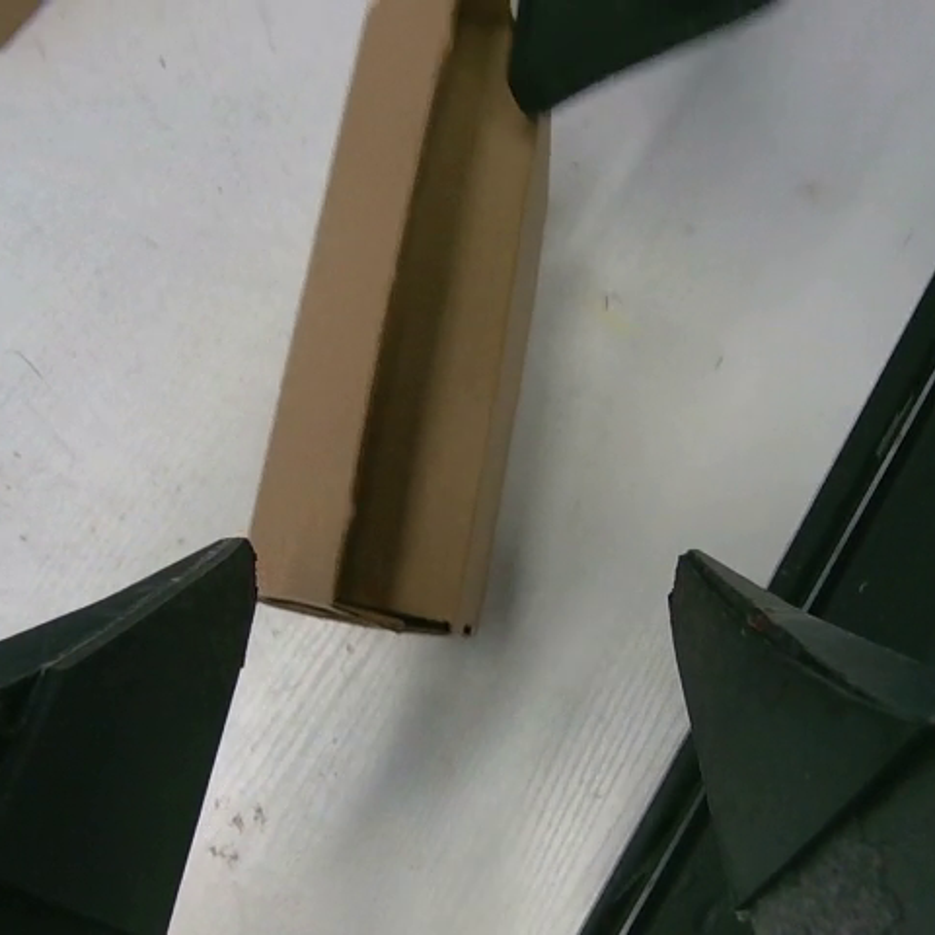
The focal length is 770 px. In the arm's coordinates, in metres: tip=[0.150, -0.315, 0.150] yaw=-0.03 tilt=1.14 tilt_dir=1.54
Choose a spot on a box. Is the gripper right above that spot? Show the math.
Box: at (374, 521)
Spot straight below the gripper: (464, 587)
Gap right in the picture ≈ -0.022 m
Gap up in the picture ≈ 0.015 m
Picture right, in the arm's axes = (cos(yaw), sin(yaw)) = (cos(-0.03), sin(-0.03)) = (1.000, -0.030)
Picture up, in the arm's axes = (-sin(yaw), cos(yaw)) = (0.030, 1.000)
Move = gap right × picture right + gap up × picture up = -0.022 × (1.000, -0.030) + 0.015 × (0.030, 1.000) = (-0.022, 0.016) m
New position = tip + move = (0.150, -0.315) + (-0.022, 0.016) = (0.128, -0.299) m
Length of the move = √((-0.022)² + 0.016²) = 0.027 m
Lined up (within 0.02 m)? 0.027 ≥ 0.02, so no
